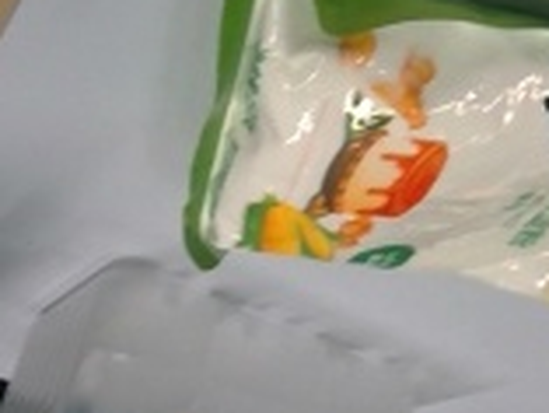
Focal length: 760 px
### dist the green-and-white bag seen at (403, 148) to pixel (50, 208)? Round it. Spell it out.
Nineteen centimetres

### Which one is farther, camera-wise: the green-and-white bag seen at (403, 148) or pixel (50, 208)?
Pixel (50, 208)

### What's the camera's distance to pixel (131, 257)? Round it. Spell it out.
Thirty-eight centimetres

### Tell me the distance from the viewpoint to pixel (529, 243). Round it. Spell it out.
Twenty-nine centimetres

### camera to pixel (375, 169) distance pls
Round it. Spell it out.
Twenty-three centimetres

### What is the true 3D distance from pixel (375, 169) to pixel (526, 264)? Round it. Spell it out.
Eleven centimetres

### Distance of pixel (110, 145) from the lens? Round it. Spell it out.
Thirty centimetres

